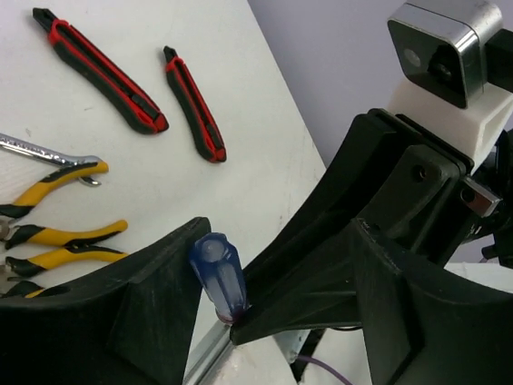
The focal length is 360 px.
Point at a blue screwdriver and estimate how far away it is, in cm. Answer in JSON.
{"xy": [214, 261], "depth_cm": 12.1}
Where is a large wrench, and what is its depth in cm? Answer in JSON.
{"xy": [11, 144], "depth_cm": 28.9}
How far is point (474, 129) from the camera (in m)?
0.151
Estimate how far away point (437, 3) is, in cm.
14.0
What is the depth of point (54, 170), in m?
0.312
